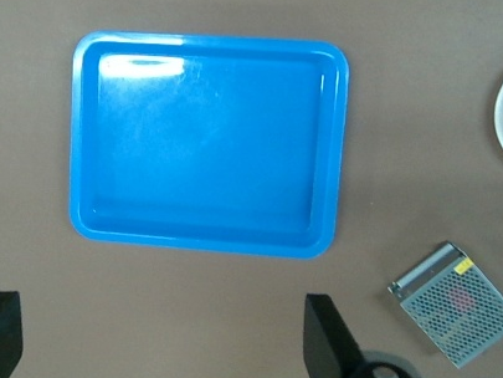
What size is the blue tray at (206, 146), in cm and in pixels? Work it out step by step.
Real span ≈ 33.1 cm
Opposite edges: (72, 137), (340, 151)
Apparent span = √((340 - 72)² + (151 - 137)²) = 268 px
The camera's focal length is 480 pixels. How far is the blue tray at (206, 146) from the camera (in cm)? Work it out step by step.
Depth = focal length · real span / apparent span = 480 · 33.1 / 268 = 59.3 cm
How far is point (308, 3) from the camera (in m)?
0.589
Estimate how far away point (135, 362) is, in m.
0.659
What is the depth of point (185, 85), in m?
0.612
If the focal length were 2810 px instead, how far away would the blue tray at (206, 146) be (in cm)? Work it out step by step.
Depth = focal length · real span / apparent span = 2810 · 33.1 / 268 = 347.1 cm
